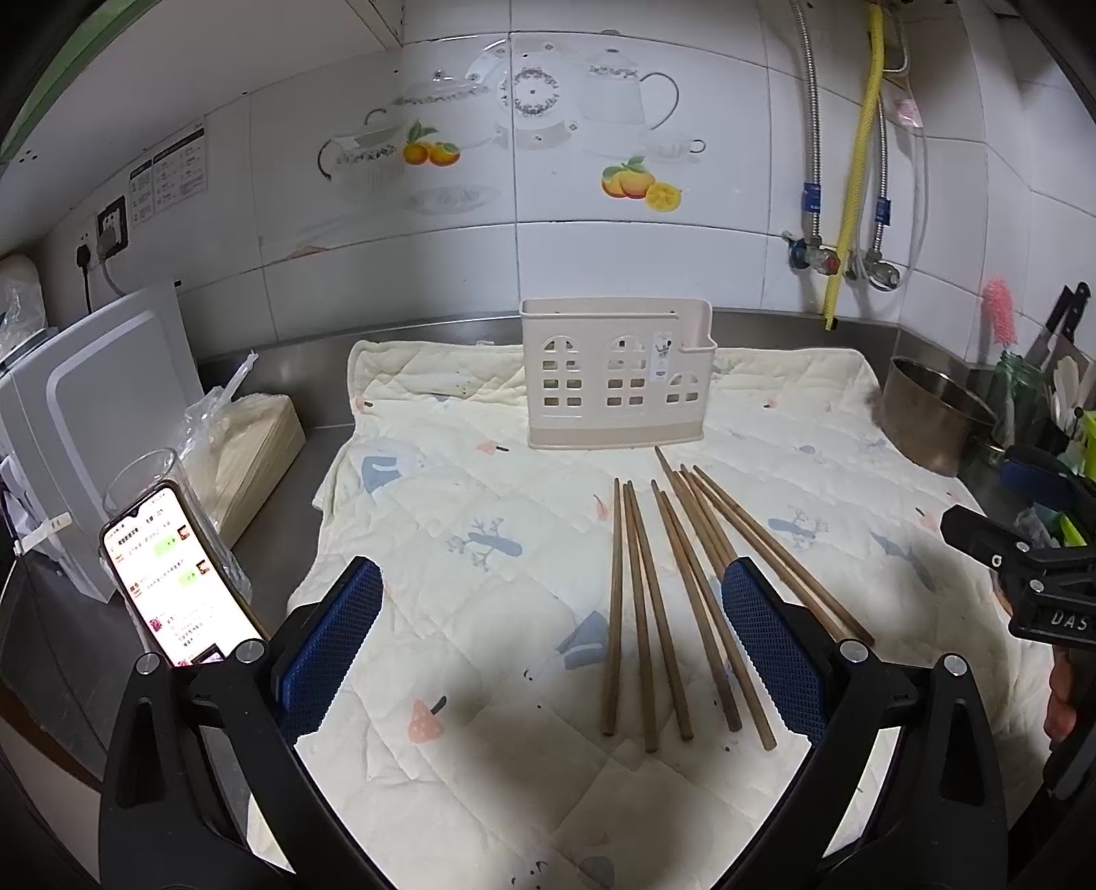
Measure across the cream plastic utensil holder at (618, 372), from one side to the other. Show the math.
Actual span ≈ 15.5 cm
Edges: (617, 298), (620, 447)
Apparent span = √((620 - 617)² + (447 - 298)²) = 149 px
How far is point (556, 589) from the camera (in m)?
0.285
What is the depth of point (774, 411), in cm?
49.4
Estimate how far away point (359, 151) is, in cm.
36.0
